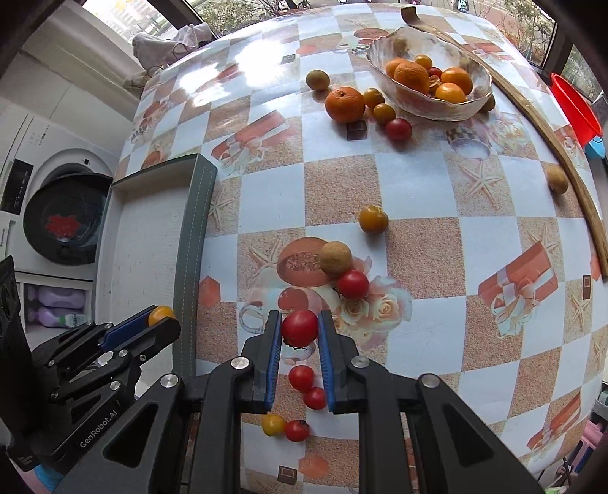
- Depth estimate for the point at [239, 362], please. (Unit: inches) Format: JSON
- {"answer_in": 3.0}
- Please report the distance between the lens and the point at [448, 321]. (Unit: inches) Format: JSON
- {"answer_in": 5.9}
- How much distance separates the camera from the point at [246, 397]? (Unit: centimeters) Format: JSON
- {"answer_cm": 6.3}
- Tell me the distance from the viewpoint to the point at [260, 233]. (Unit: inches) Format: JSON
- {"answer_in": 8.2}
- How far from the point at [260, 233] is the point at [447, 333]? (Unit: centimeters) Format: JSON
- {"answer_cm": 18.0}
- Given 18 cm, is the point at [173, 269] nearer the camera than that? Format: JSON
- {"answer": false}
